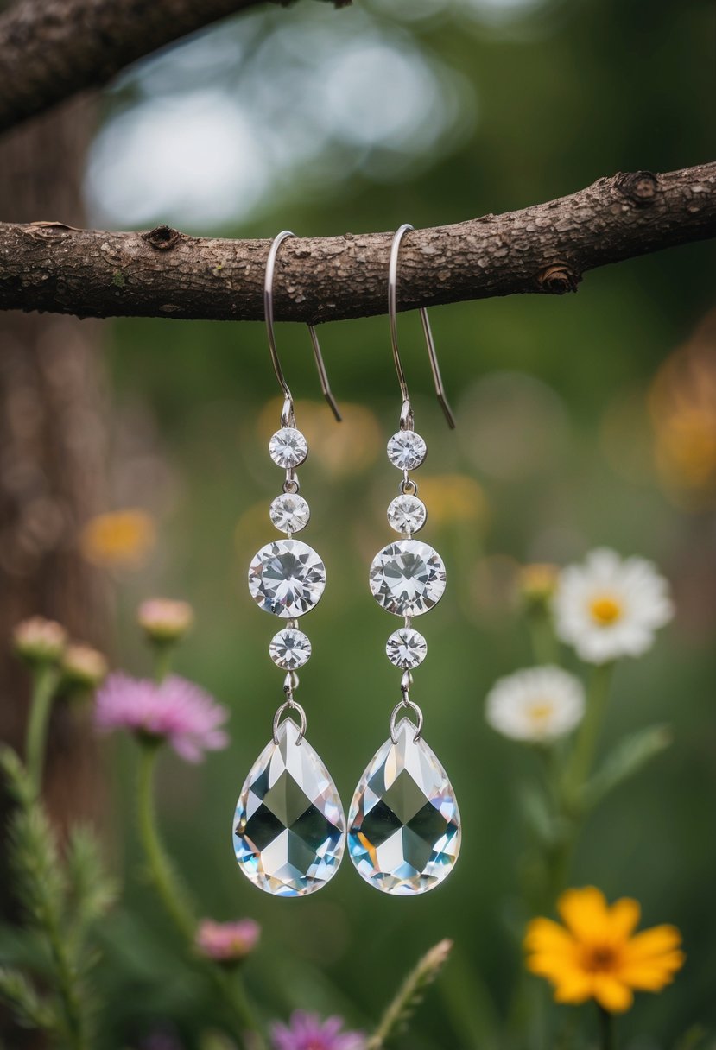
What depth does the camera see the pair of dangle earrings seen at [407, 764] at?
Answer: approximately 0.128 m
Could you work out the distance between the large round crystal seen at [287, 578] and the teardrop crystal pendant seen at [290, 819]?
Answer: approximately 0.025 m
Range to the earring seen at [405, 764]?
Answer: approximately 0.128 m
Say the depth of the teardrop crystal pendant seen at [290, 819].
Answer: approximately 0.127 m
I'm trying to tell which is farther from the camera, the surface at [125, 703] or the surface at [123, 302].
Answer: the surface at [125, 703]
